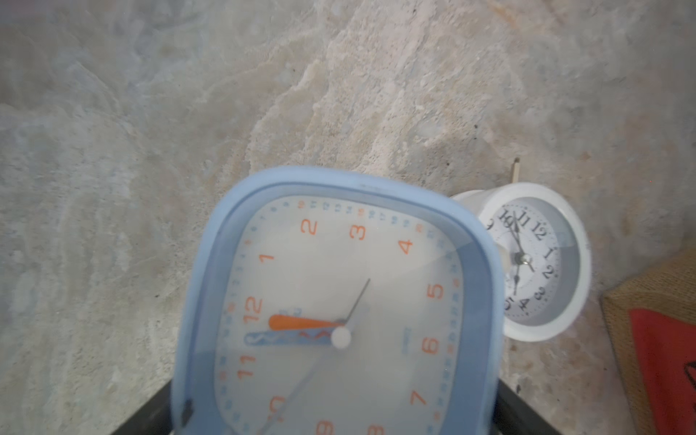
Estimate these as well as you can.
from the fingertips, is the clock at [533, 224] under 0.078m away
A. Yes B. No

B

